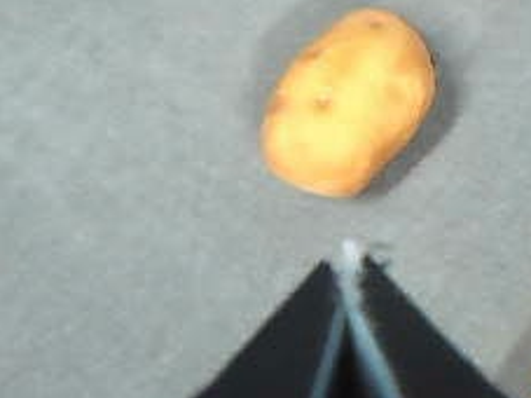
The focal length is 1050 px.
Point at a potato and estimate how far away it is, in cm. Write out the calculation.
Pixel: (356, 97)
Edges: (278, 175), (417, 36)
Apparent size = √((417 − 278)² + (175 − 36)²) = 197 px
Real size ≈ 8.7 cm
Distance = focal length × real size / apparent size = 1050 × 8.7 / 197 = 46.4 cm
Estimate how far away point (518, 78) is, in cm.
51.0
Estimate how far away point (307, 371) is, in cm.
9.9
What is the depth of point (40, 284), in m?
0.462
